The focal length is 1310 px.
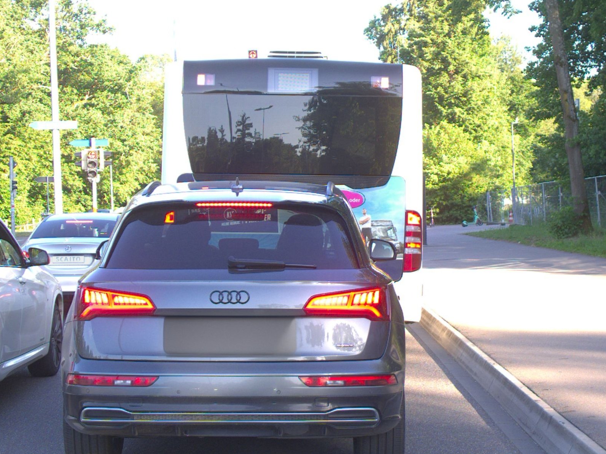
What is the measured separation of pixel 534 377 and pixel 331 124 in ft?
11.2

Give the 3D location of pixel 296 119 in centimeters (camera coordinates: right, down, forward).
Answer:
(-6, -101, 1236)

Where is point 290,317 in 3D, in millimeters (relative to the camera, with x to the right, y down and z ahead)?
(-63, 450, 6547)

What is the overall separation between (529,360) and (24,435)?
454cm

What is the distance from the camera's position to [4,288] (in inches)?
359

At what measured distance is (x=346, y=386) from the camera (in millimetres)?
6550

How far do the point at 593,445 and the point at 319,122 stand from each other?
5593mm

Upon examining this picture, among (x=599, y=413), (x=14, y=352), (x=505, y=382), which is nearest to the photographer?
(x=599, y=413)

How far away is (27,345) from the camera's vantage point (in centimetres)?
979

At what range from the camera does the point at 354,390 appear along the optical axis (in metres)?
6.58

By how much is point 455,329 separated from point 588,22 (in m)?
32.1

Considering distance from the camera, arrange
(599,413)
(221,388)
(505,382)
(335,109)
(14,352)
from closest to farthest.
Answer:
(221,388) → (599,413) → (14,352) → (505,382) → (335,109)

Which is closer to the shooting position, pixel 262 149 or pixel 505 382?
pixel 505 382

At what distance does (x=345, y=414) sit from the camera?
21.5ft

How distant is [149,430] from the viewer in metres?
6.57

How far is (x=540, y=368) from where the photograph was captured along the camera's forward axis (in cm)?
1069

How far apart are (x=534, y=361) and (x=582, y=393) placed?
5.91 ft

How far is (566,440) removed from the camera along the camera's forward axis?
788 centimetres

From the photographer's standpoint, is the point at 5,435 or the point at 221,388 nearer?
the point at 221,388

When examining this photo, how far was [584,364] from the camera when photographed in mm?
10790

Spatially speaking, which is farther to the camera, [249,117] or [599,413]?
[249,117]

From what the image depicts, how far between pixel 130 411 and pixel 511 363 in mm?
5219

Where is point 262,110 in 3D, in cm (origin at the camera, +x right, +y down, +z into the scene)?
(-39, -109, 1237)
